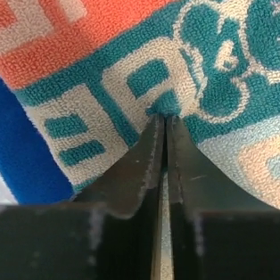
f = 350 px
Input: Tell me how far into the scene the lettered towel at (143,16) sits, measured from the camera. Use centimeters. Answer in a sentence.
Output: The lettered towel at (143,16) is at a depth of 14.0 cm.
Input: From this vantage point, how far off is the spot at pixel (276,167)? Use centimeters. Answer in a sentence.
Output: The distance between the lens and the spot at pixel (276,167) is 15.0 cm.
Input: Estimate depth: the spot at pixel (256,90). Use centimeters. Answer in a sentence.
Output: From the viewpoint of this photo, the spot at pixel (256,90) is 14.4 cm away.
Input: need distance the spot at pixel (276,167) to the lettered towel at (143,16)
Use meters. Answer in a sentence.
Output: The direct distance between the spot at pixel (276,167) and the lettered towel at (143,16) works out to 0.084 m.
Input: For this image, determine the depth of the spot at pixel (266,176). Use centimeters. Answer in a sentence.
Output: The camera is separated from the spot at pixel (266,176) by 15.1 cm.
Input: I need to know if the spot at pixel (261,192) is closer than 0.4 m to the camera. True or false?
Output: true
